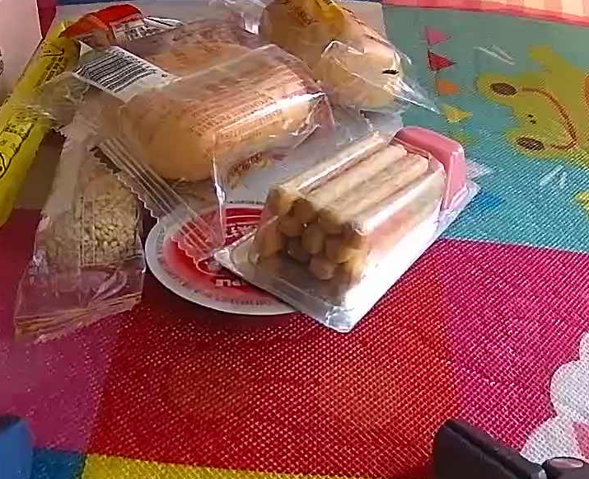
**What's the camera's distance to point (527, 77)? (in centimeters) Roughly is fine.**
31 centimeters

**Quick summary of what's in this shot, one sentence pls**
A pile of packaged snacks, including wrapped bread rolls and a clear pack of biscuit sticks, sits on a colourful patterned mat.

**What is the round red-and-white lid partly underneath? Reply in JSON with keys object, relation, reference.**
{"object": "round red-and-white lid", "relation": "partly under", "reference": "clear pack of biscuit sticks"}

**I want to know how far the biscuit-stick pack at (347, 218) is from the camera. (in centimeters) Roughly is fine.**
16 centimeters

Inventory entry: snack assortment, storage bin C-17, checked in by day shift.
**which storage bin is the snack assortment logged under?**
The snack assortment is logged under storage bin C-17.

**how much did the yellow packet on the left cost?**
I can't tell the price of the yellow packet from the photo.

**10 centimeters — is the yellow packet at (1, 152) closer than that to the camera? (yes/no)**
no

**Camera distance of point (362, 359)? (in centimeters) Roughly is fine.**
18 centimeters

